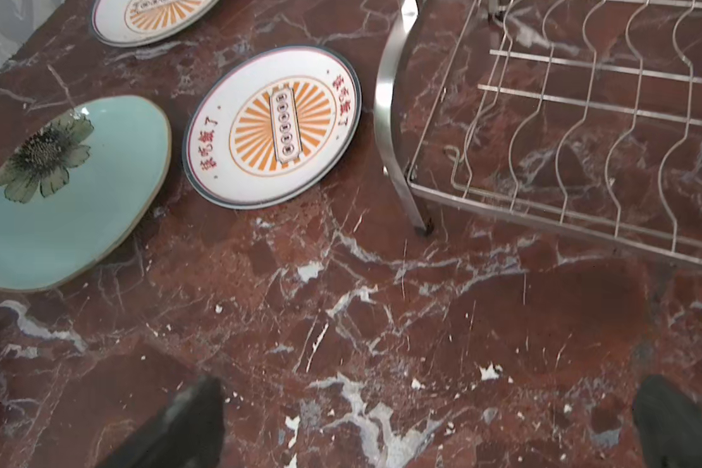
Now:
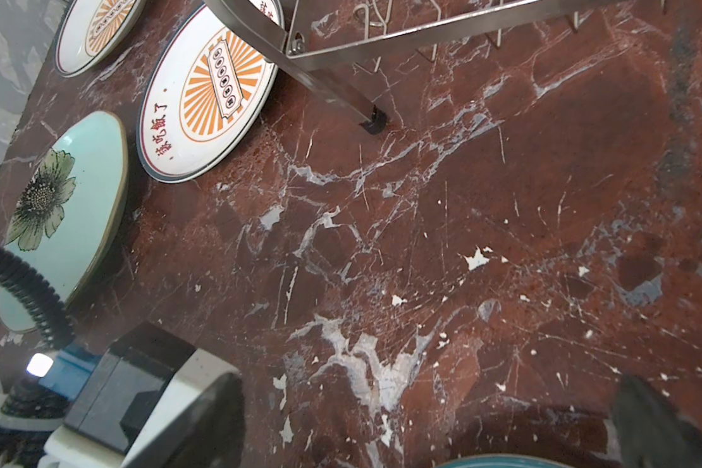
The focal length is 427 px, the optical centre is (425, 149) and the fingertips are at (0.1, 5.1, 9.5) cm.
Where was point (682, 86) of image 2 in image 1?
[657, 299]
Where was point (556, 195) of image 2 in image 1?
[558, 344]
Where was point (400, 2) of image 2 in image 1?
[461, 135]
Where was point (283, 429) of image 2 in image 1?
[288, 465]
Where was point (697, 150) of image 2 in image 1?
[658, 349]
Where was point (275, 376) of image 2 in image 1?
[289, 416]
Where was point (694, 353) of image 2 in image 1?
out of view
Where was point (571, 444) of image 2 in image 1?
out of view
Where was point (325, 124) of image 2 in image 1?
[376, 209]
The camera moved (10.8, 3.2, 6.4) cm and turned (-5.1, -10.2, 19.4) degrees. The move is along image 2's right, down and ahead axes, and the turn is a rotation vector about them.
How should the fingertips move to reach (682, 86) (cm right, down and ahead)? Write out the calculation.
In image 1: (657, 299)
Lens distortion: small
With the camera's turn undone = (657, 299) rotated by (5.1, 10.2, -19.4) degrees = (796, 167)
Disparity in x = 796 - 682 = 114 px
Pixels from centre = 796 - 425 = 371 px
Depth = (focal length * move right - pixels from centre * move ahead) / disparity = (427 * 10.8 - 371 * 6.4) / 114 = (4611.6 - 2374.4) / 114 = 2237.2 / 114 = 19.6 cm
Right of the camera: about 11.8 cm
Down from the camera: about -2.7 cm
From the fingertips = (right, down, depth) - fingertips = (11.8, -2.7, 19.6) - (0.1, 5.1, 9.5) = (11.7, -7.8, 10.1) cm
Is that point where the fingertips would close? no
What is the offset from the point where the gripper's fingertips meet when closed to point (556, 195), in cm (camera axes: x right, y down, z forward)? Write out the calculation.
In image 1: (558, 344)
Lens distortion: small
With the camera's turn undone = (558, 344) rotated by (5.1, 10.2, -19.4) degrees = (696, 245)
Disparity in x = 696 - 556 = 140 px
Pixels from centre = 696 - 425 = 271 px
Depth = (focal length * move right - pixels from centre * move ahead) / disparity = (427 * 10.8 - 271 * 6.4) / 140 = (4611.6 - 1734.4) / 140 = 2877.2 / 140 = 20.6 cm
Right of the camera = (x - centre x) * depth / focal length = (556 - 425) * 20.6 / 427 = 6.3 cm
Down from the camera = (y - centre y) * depth / focal length = (195 - 149) * 20.6 / 427 = 2.2 cm
From the fingertips = (right, down, depth) - fingertips = (6.3, 2.2, 20.6) - (0.1, 5.1, 9.5) = (6.2, -2.9, 11.1) cm
Is that point where the fingertips would close? no
